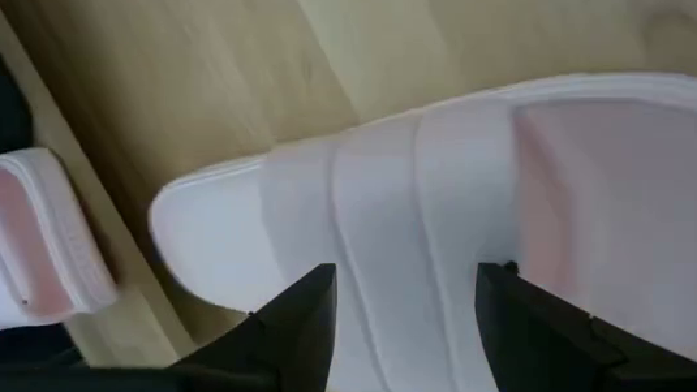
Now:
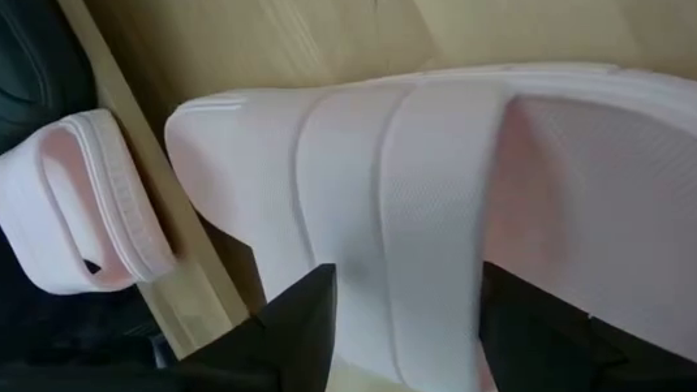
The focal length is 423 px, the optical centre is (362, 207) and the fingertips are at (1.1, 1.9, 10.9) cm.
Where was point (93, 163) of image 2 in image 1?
[39, 202]
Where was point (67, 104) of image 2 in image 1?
[1, 137]
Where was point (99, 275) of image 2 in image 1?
[36, 309]
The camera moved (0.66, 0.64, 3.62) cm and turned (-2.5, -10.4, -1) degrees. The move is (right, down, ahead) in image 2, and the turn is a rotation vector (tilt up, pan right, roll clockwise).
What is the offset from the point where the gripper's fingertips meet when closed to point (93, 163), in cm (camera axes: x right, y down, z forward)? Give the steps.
Match in image 1: (39, 202)
Lens distortion: small
With the camera's turn undone = (39, 202) rotated by (2.5, 10.4, 1) degrees = (147, 181)
Shift in x = 147 - 93 = 54 px
Pixels from centre = 147 - 362 = -215 px
Depth = (focal length · move right - pixels from centre · move ahead) / shift = (423 · 0.66 - (-215) · 3.62) / 54 = (279.18 - (-778.3)) / 54 = 1057.48 / 54 = 19.6 cm
Right of the camera ≈ -12.7 cm
Down from the camera ≈ -2.1 cm
Offset = (right, down, depth) - fingertips = (-12.7, -2.1, 19.6) - (1.1, 1.9, 10.9) = (-13.8, -4.0, 8.7) cm
Between the fingers? no
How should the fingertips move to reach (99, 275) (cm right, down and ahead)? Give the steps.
Match in image 1: (36, 309)
Lens distortion: small
With the camera's turn undone = (36, 309) rotated by (2.5, 10.4, 1) degrees = (145, 275)
Shift in x = 145 - 99 = 46 px
Pixels from centre = 145 - 362 = -217 px
Depth = (focal length · move right - pixels from centre · move ahead) / shift = (423 · 0.66 - (-217) · 3.62) / 46 = (279.18 - (-785.54)) / 46 = 1064.72 / 46 = 23.1 cm
Right of the camera ≈ -14.6 cm
Down from the camera ≈ 3.7 cm
Offset = (right, down, depth) - fingertips = (-14.6, 3.7, 23.1) - (1.1, 1.9, 10.9) = (-15.7, 1.8, 12.2) cm
Between the fingers? no
